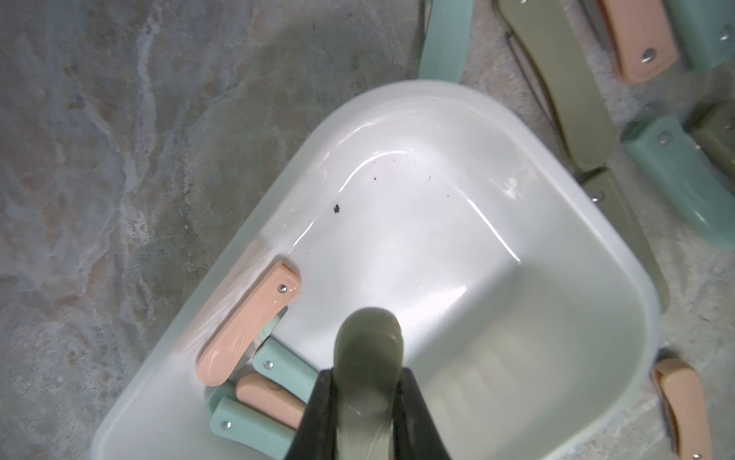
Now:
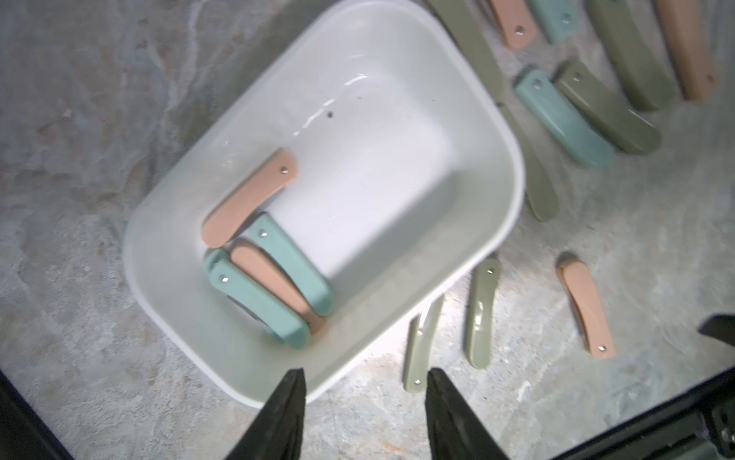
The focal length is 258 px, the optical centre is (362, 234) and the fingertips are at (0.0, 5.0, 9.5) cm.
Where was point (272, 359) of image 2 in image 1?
out of view
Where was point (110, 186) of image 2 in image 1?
[69, 288]
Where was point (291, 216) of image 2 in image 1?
[303, 332]
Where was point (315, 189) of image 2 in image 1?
[328, 303]
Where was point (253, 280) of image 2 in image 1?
[265, 417]
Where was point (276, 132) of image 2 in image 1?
[272, 245]
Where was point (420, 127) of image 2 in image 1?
[464, 210]
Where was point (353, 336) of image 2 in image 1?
out of view
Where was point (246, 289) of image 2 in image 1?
[255, 432]
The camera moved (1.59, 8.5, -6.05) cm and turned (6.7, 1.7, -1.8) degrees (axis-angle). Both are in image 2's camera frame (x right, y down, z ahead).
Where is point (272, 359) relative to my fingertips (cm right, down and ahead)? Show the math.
Same point in image 1: out of view, so can't triangulate
Depth by eye ~ 21.6 cm
Right of the camera ~ -7.5 cm
Down from the camera ~ 9.8 cm
Offset = (right, down, depth) - fingertips = (-7.5, 9.8, 21.6) - (0.0, 5.0, 9.5) = (-7.5, 4.8, 12.1) cm
Between the fingers? no
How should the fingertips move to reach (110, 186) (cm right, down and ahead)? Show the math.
Same point in image 1: (69, 288)
Lens distortion: small
Without the rotation = (69, 288) rotated by (-6.7, -1.7, 1.8) degrees = (39, 313)
Parallax in y = 313 - 186 = 127 px
Pixels from centre = 313 - 234 = 79 px
Depth = (focal length * move down - pixels from centre * move ahead) / parallax = (258 * 8.5 - 79 * (-6.05)) / 127 = (2193 - (-477.95)) / 127 = 2670.95 / 127 = 21.0 cm
Right of the camera ~ -20.6 cm
Down from the camera ~ -3.7 cm
Offset = (right, down, depth) - fingertips = (-20.6, -3.7, 21.0) - (0.0, 5.0, 9.5) = (-20.6, -8.7, 11.5) cm
Between the fingers? no
